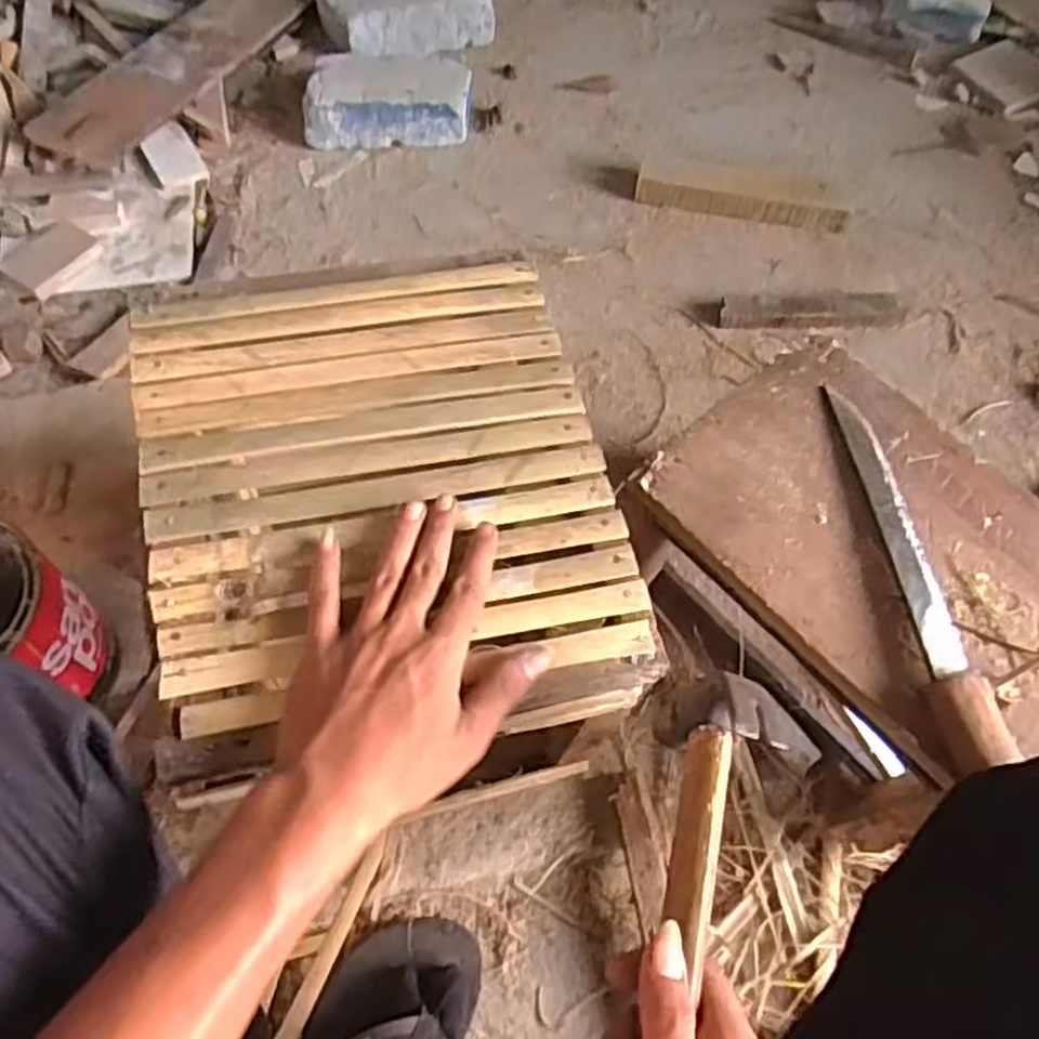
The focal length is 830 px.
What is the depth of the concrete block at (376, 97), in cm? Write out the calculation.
Edge pixels: (302, 102), (471, 102)
Actual size ≈ 22.0 cm
Size in the image = 471 − 302 = 169 px
Distance = focal length × actual size ÷ size in the image = 830 × 22.0 ÷ 169 = 108.0 cm
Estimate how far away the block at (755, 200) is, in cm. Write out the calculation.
Edge pixels: (637, 174), (849, 207)
Actual size ≈ 26.9 cm
Size in the image = √((849 − 637)² + (207 − 174)²) = 215 px
Distance = focal length × actual size ÷ size in the image = 830 × 26.9 ÷ 215 = 103.8 cm
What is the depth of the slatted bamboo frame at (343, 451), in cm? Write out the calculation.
Edge pixels: (141, 525), (629, 528)
Actual size ≈ 28.9 cm
Size in the image = √((629 − 141)² + (528 − 525)²) = 488 px
Distance = focal length × actual size ÷ size in the image = 830 × 28.9 ÷ 488 = 49.2 cm
